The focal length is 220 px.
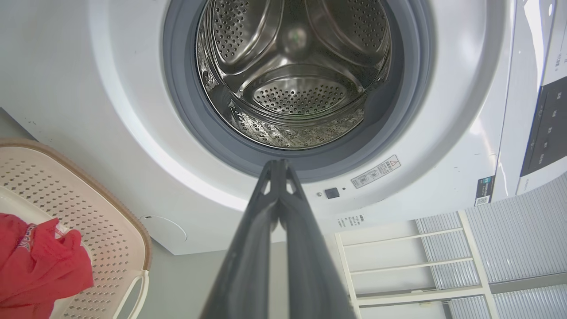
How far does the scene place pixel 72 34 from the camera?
25.3 cm

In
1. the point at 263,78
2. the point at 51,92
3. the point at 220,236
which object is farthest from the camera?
the point at 263,78

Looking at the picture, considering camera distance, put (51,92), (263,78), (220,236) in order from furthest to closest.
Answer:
(263,78)
(220,236)
(51,92)

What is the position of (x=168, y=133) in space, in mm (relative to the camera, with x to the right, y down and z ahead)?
(-183, -33, 349)

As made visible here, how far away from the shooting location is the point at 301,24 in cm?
58.1

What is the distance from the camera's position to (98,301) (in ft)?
1.129

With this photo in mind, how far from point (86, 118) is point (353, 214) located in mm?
468

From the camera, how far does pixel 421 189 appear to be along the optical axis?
34.2 cm

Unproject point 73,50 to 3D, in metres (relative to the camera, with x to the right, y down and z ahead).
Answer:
(-0.267, -0.133, 0.264)

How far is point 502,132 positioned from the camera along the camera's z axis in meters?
0.276

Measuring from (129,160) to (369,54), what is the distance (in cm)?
62.4

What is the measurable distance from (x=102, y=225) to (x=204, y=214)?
6.87 inches

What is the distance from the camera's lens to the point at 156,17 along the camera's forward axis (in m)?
0.254

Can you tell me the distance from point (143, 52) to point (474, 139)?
0.458 m

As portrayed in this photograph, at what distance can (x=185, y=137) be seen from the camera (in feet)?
1.157

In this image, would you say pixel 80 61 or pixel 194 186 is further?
pixel 194 186

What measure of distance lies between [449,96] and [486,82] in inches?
1.53

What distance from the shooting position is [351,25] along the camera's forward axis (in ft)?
1.827

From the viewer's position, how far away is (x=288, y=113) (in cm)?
75.2

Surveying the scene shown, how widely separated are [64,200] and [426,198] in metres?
0.607

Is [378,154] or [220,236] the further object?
[220,236]

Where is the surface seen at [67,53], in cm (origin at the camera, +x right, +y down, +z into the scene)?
(-27.8, -13.0, 26.7)
